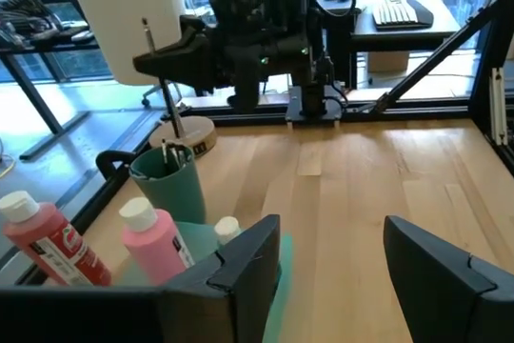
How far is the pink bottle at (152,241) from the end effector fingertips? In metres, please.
0.251
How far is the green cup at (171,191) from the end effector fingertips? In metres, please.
0.353
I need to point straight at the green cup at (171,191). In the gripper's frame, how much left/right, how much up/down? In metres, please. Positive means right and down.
-0.186, 0.105
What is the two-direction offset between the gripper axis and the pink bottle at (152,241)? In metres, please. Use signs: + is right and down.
-0.157, 0.108
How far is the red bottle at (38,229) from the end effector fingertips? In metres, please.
0.368
